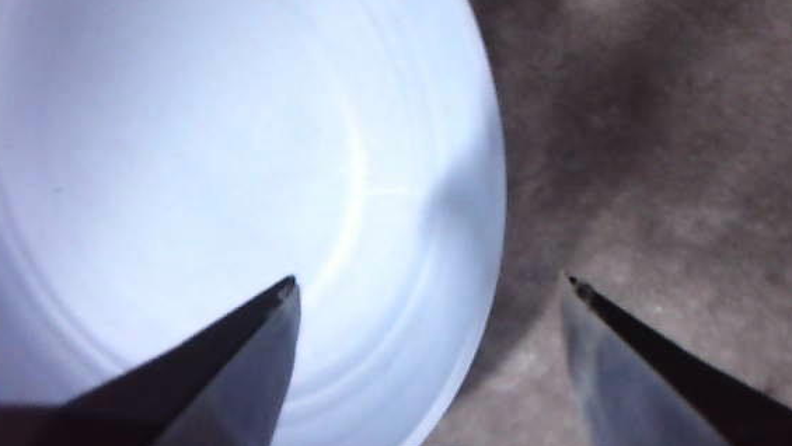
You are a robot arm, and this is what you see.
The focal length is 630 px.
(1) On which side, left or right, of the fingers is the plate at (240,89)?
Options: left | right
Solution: left
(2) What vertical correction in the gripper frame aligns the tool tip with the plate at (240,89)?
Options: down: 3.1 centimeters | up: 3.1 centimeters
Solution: up: 3.1 centimeters
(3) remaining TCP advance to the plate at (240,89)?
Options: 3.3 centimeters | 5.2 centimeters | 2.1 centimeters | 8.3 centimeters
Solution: 5.2 centimeters
